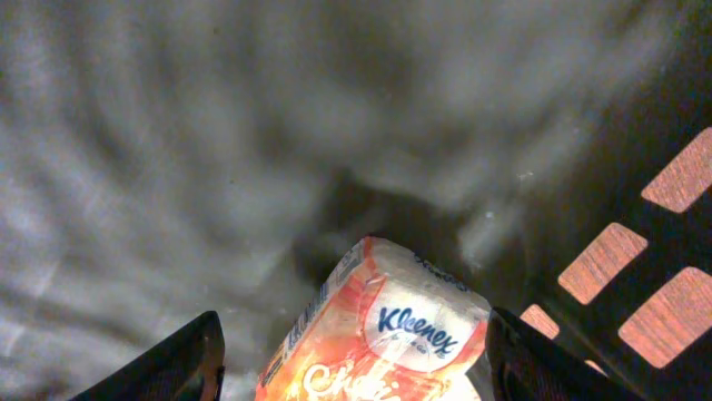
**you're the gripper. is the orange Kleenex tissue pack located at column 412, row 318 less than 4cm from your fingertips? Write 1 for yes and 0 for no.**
1

